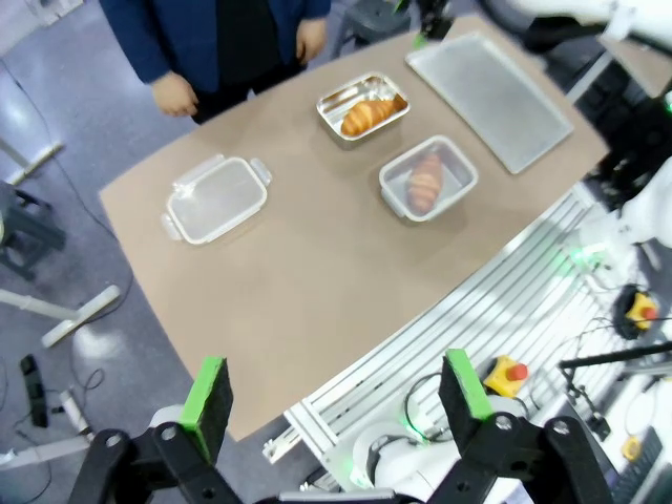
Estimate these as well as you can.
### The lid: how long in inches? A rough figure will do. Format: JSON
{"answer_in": 9}

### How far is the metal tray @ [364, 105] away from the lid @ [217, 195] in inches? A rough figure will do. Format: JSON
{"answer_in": 14}

